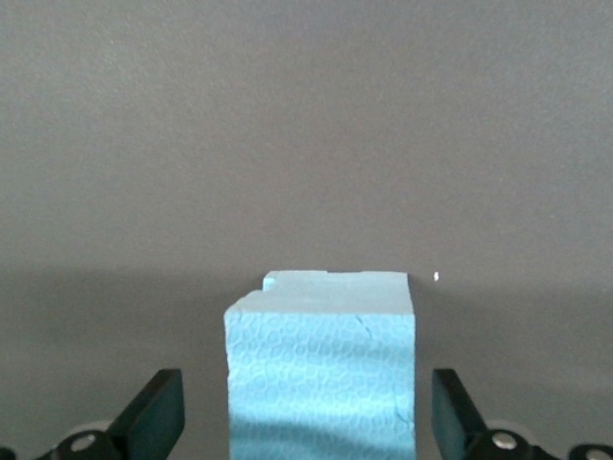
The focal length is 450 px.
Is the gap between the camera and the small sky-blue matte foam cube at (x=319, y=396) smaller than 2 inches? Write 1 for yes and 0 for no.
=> 0
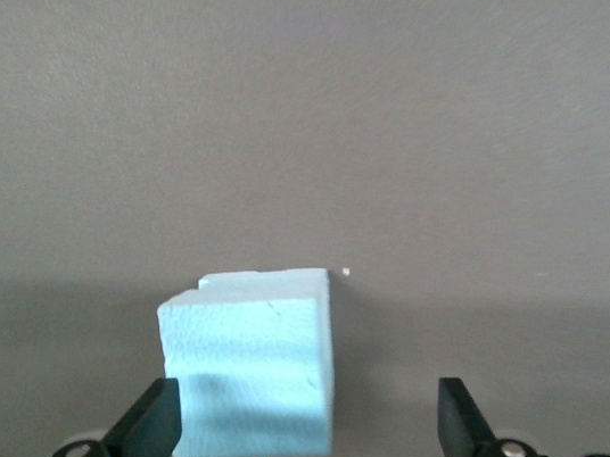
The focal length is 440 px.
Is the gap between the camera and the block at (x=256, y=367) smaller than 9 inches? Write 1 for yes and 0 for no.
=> 1
